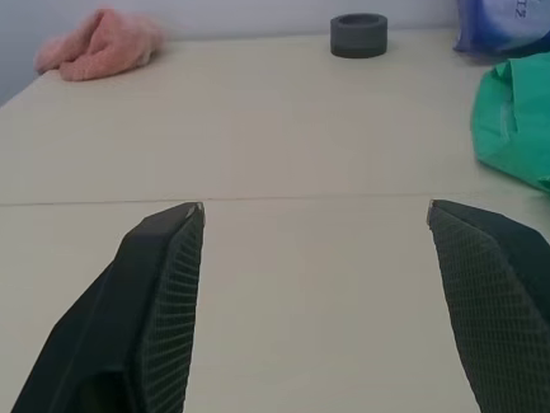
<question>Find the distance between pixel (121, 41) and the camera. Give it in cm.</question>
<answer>approximately 57.0 centimeters</answer>
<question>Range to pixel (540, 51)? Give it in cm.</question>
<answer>approximately 49.6 centimeters</answer>
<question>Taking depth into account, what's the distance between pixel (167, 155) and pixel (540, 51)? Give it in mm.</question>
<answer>approximately 390 millimeters</answer>
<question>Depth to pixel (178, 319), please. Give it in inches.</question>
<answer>approximately 3.1 inches</answer>
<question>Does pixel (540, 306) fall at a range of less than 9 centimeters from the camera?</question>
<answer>yes</answer>
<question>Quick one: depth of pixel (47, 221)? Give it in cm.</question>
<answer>approximately 30.1 centimeters</answer>
